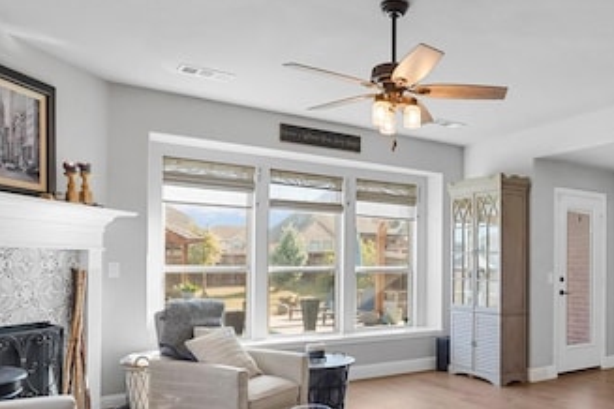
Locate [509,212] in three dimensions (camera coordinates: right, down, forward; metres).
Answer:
(2.09, 0.08, 5.38)

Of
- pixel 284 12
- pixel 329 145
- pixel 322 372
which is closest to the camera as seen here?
pixel 284 12

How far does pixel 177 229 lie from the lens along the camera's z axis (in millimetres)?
5318

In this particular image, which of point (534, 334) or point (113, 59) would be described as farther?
point (534, 334)

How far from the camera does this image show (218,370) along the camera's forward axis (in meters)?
3.40

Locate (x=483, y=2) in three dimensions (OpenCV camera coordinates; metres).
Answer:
(0.96, -1.09, 2.95)

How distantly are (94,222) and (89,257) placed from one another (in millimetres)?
277

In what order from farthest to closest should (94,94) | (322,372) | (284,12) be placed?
(94,94)
(322,372)
(284,12)

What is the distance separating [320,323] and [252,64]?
284 centimetres

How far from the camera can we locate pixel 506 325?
520 cm

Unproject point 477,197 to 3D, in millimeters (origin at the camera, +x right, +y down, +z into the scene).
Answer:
(1829, -76, 5649)

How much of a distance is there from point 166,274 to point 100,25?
226 cm

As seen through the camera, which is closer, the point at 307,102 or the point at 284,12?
the point at 284,12

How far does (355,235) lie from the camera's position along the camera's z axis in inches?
238

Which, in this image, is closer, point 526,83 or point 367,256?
point 526,83

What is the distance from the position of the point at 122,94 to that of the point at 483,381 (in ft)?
13.9

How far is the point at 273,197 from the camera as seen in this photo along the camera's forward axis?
5.69m

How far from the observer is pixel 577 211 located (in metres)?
5.81

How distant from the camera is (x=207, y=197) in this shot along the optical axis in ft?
17.9

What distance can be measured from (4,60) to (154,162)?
4.81 ft

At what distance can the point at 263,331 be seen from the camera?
5.47m

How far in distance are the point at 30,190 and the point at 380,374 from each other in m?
3.56

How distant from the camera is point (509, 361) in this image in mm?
5162
